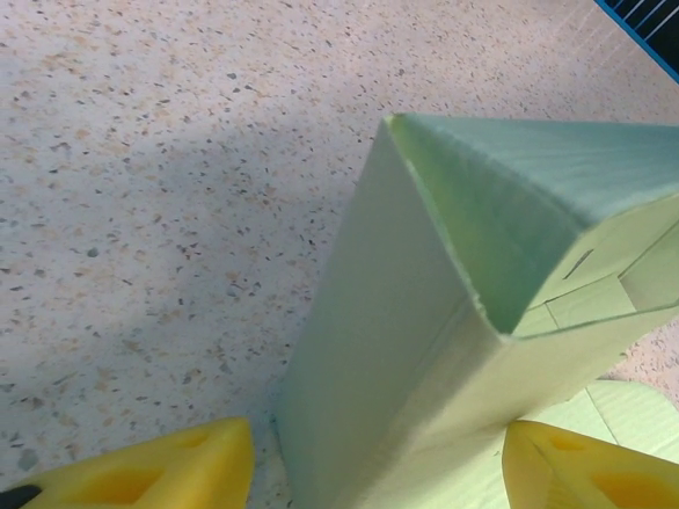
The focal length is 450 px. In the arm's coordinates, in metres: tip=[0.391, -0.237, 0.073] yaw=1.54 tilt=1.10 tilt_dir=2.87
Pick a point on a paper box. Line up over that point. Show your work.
Paper box: pixel (508, 252)
Where the gripper would land: (376, 443)
Offset right in the picture ≈ -0.006 m, ignoring height (the point only appears right of the landing spot because of the viewpoint)
Offset up in the picture ≈ 0.012 m
Picture right, in the arm's axes = (cos(yaw), sin(yaw)) = (cos(1.54), sin(1.54)) = (0.031, 1.000)
Picture up, in the arm's axes = (-sin(yaw), cos(yaw)) = (-1.000, 0.031)
Move = offset right × picture right + offset up × picture up = -0.006 × (0.031, 1.000) + 0.012 × (-1.000, 0.031) = (-0.012, -0.006) m
Goal = tip + move = (0.391, -0.237) + (-0.012, -0.006) = (0.379, -0.243) m
Length of the move = √((-0.012)² + (-0.006)²) = 0.013 m
Lined up to begin with (within 0.02 m)? 0.013 < 0.02, so yes
